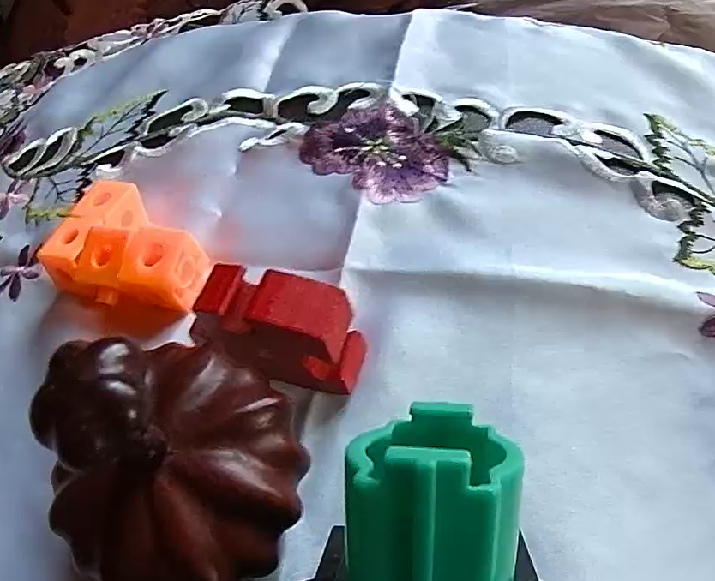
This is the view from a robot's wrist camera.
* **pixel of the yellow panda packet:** yellow panda packet not found
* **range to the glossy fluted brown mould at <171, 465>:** 0.097 metres
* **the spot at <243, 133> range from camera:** 0.214 metres
